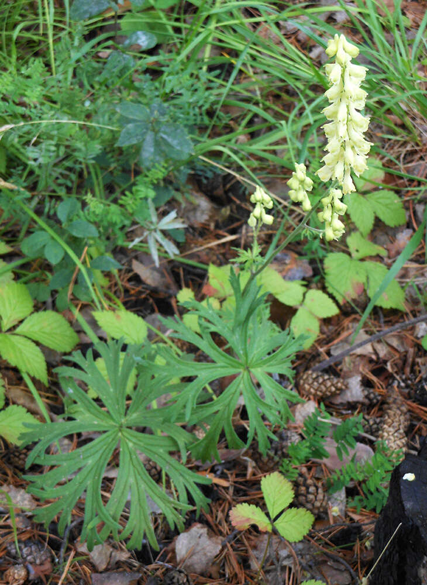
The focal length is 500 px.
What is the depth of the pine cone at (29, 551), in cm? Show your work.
Opposite edges: (6, 549), (51, 555)
Physical span ≈ 18.1 cm
Apparent span = √((51 − 6)² + (555 − 549)²) = 45 px
Depth = focal length × physical span / apparent span = 500 × 18.1 / 45 = 201.1 cm
